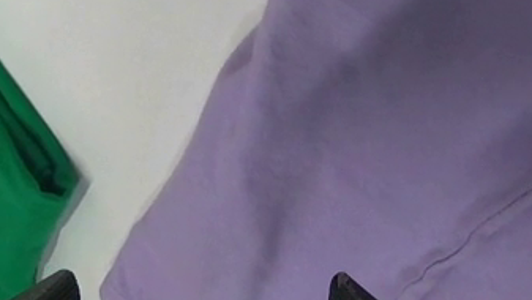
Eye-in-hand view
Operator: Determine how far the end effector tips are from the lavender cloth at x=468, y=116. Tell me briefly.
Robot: Estimated at 0.089 m.
